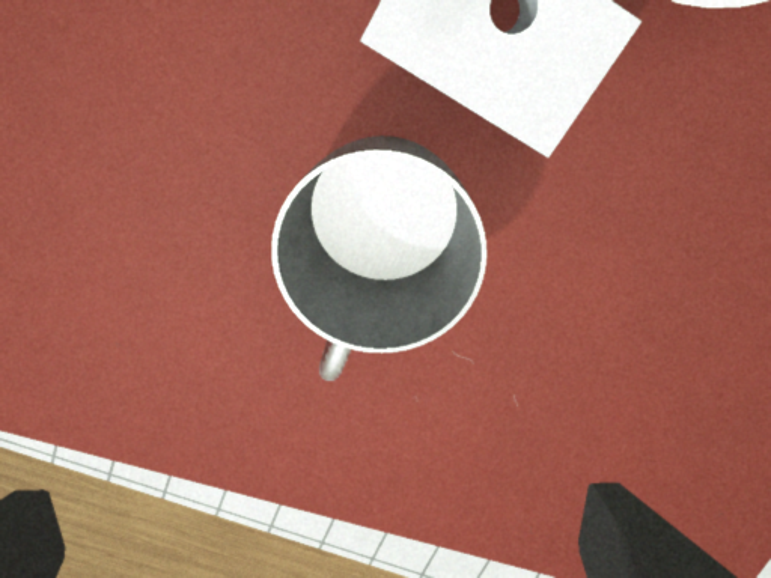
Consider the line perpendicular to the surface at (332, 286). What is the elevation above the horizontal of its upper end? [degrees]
5 degrees
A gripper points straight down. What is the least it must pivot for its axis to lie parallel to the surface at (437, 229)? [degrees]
90 degrees
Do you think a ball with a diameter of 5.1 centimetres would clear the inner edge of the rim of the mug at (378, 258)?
yes
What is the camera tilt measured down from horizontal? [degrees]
67 degrees
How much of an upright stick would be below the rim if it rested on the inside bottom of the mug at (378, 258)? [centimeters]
6.8 centimetres
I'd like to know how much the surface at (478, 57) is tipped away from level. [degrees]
0 degrees
